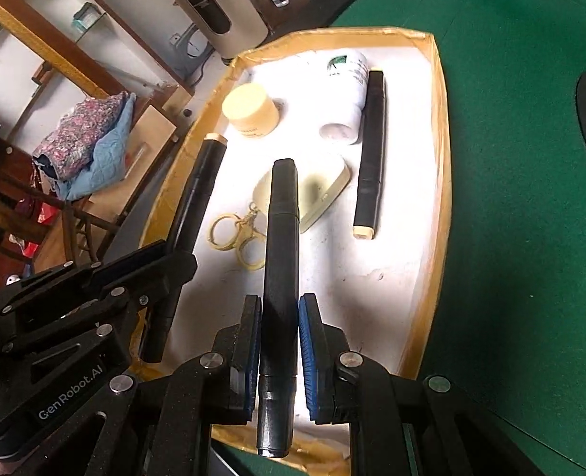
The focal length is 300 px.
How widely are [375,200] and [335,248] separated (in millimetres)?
36

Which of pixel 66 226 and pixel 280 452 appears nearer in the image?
pixel 280 452

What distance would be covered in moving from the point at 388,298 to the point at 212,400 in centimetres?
11.0

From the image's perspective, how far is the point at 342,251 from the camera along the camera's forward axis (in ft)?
0.549

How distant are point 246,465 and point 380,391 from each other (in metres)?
0.143

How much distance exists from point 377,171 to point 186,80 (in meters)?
1.867

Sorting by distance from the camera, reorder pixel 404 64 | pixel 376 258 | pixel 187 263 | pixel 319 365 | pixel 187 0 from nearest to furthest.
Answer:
pixel 319 365, pixel 187 263, pixel 376 258, pixel 404 64, pixel 187 0

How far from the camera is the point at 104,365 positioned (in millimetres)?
73

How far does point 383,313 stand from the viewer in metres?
0.148

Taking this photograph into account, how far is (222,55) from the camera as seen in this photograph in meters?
1.484

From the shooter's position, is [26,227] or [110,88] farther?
[110,88]

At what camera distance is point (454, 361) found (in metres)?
0.129

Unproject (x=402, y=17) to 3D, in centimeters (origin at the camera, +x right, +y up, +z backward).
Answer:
(11.5, 21.9, -21.9)

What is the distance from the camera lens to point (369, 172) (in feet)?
0.541

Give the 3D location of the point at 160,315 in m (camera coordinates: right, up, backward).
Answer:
(-0.069, -0.041, -0.139)

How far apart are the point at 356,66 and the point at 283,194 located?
120 mm

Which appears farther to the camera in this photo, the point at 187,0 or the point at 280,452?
the point at 187,0

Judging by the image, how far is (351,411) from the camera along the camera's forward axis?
0.218ft

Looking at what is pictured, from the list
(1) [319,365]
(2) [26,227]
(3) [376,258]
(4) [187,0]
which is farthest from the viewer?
(4) [187,0]

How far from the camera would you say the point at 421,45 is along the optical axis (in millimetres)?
161

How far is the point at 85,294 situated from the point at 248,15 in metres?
1.695

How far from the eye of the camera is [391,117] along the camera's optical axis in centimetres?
17.8

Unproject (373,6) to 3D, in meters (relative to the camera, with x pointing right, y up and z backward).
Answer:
(0.093, 0.250, -0.239)
